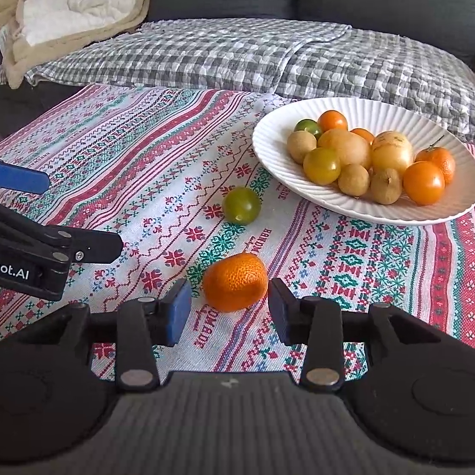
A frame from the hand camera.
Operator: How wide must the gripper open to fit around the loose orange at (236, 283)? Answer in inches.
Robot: It's about 1.4in across.
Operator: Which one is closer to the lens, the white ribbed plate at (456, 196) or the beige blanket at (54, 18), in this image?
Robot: The white ribbed plate, by the look of it.
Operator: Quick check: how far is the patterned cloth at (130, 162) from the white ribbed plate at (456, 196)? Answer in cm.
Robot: ~30.4cm
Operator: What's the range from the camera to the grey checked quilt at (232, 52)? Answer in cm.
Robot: The camera is 45.0cm from the grey checked quilt at (232, 52).
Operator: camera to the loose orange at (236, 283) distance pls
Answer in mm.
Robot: The camera is 159mm from the loose orange at (236, 283).
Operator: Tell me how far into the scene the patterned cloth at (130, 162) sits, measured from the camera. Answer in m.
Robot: Its depth is about 0.313m.
